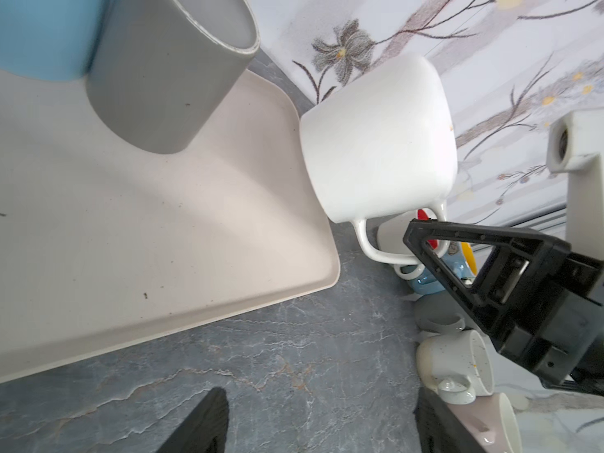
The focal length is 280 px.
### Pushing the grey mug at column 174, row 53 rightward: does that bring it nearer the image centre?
Yes.

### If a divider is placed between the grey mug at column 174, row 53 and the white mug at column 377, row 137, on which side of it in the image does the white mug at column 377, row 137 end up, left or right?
Right.

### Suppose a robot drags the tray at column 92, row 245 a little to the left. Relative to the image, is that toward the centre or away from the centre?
Away from the centre.

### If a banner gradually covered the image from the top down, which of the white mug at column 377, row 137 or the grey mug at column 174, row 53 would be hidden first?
The grey mug.

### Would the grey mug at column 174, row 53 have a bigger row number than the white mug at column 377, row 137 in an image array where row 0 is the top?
No.

